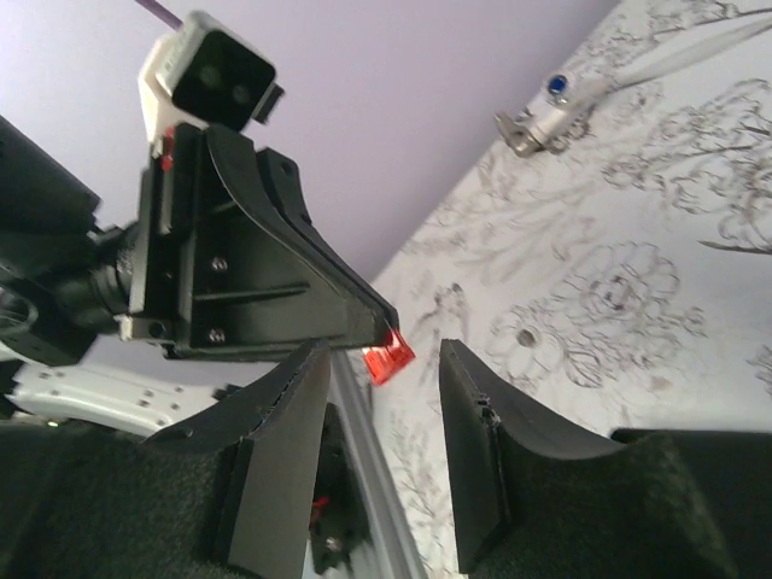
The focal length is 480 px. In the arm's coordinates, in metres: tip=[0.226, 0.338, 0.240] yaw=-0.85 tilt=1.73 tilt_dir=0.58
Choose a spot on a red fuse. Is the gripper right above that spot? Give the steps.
Red fuse: at (389, 357)
Spot straight below the gripper: (677, 575)
Gap right in the image ~ -0.005 m
Gap up in the image ~ 0.010 m
Image right, in the arm's axes = (cos(yaw), sin(yaw)) = (cos(-0.85), sin(-0.85)) = (0.660, -0.751)
Image up, in the arm's axes = (-sin(yaw), cos(yaw)) = (0.751, 0.660)
Move = gap right * image right + gap up * image up = -0.005 * (0.660, -0.751) + 0.010 * (0.751, 0.660) = (0.004, 0.010) m
Goal = tip + move = (0.226, 0.338) + (0.004, 0.010) = (0.230, 0.348) m
Distance to move = sqrt(0.004**2 + 0.010**2) = 0.011 m
Lined up (within 0.02 m)? 0.011 < 0.02, so yes
